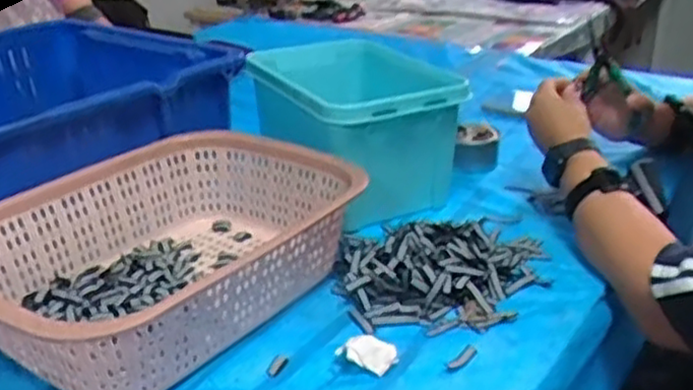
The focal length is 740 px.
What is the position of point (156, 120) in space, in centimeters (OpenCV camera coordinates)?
(-22.0, -8.7, 86.0)

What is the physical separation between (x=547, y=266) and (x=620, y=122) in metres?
0.260

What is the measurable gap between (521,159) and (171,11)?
157.3cm

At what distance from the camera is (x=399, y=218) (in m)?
0.848

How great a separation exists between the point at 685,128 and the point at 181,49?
2.114 feet

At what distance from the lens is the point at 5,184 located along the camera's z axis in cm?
74.2

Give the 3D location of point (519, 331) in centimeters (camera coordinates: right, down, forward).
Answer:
(15.5, 12.2, 66.1)

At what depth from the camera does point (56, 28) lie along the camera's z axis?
1130 mm

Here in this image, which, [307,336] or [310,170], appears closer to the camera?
[307,336]

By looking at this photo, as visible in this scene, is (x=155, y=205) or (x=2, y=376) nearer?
(x=2, y=376)

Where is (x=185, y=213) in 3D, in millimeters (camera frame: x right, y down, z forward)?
(-184, 22, 847)

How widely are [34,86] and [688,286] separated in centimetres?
94.9

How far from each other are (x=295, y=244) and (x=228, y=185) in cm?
21.2

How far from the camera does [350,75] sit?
0.986 m

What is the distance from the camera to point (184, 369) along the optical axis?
0.607 metres

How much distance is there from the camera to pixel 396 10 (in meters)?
1.743

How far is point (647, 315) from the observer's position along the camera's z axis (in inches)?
26.63

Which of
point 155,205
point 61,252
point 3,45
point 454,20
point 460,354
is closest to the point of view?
point 460,354

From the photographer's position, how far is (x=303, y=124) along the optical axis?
856 millimetres

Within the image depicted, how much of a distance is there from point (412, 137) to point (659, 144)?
0.377 m

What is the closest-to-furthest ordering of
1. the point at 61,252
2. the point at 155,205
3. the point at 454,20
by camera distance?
the point at 61,252 < the point at 155,205 < the point at 454,20

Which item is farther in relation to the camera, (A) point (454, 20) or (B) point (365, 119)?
(A) point (454, 20)

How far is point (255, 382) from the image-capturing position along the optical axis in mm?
625
